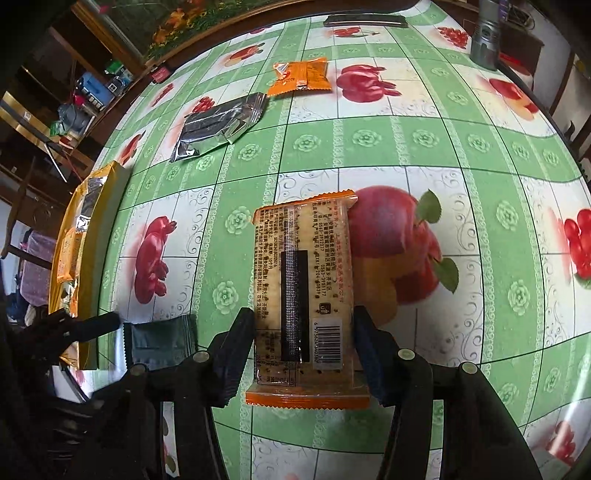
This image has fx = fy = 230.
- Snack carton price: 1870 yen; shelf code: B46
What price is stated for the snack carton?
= 1870 yen
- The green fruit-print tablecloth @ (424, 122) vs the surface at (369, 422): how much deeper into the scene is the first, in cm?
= 4.7
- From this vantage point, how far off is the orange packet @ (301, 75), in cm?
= 17.7
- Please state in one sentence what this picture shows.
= The picture shows a robotic gripper's black fingers on either side of a packaged snack lying on a table covered with a fruit-patterned cloth.
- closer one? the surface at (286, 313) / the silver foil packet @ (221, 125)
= surface at (286, 313)
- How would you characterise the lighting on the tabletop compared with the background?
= The tabletop is brightly lit, whereas the background is noticeably darker.
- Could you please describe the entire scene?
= A table is covered with a green and white checked cloth printed with fruit, and a clear packet with orange edges lies in the middle between black gripper fingers. Other small packets in orange, silver and dark colours are spread around it, and a yellow box holding more packets stands on the left. Dark wooden furniture and assorted household items are visible beyond the table.
